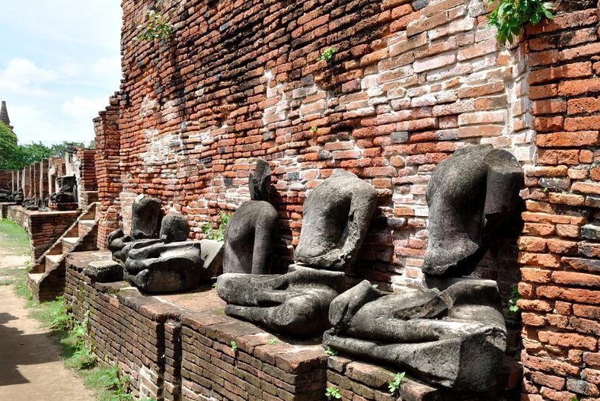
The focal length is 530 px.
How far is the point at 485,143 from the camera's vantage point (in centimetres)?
331

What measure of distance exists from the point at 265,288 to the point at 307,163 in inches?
56.5

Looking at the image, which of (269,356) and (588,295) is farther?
(269,356)

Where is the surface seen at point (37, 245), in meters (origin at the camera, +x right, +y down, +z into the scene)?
(-5.61, 0.97, 11.47)

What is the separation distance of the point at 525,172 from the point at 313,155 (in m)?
2.27

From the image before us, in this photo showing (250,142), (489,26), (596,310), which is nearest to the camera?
(596,310)

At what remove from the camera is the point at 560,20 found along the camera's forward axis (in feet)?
9.28

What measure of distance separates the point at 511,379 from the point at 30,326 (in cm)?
714

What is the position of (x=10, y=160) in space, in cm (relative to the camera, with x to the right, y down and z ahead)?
(-2582, -357, 4811)

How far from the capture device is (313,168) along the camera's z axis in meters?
4.92

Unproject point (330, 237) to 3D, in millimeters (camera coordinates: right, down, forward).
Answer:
(239, 288, 4037)

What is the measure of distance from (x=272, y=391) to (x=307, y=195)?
194cm

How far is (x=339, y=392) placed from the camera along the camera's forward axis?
10.3 ft

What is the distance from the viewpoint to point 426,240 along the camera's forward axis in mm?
3741

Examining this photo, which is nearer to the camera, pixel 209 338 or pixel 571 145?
pixel 571 145

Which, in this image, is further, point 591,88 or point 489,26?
point 489,26

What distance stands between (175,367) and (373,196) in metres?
2.25

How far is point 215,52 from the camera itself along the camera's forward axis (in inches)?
258

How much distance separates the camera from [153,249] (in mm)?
5716

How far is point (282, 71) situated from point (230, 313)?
250cm

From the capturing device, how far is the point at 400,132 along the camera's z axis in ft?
13.0

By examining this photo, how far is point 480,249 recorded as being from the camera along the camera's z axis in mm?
3102

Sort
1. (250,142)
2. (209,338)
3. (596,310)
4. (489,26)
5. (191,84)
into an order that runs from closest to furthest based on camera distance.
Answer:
1. (596,310)
2. (489,26)
3. (209,338)
4. (250,142)
5. (191,84)
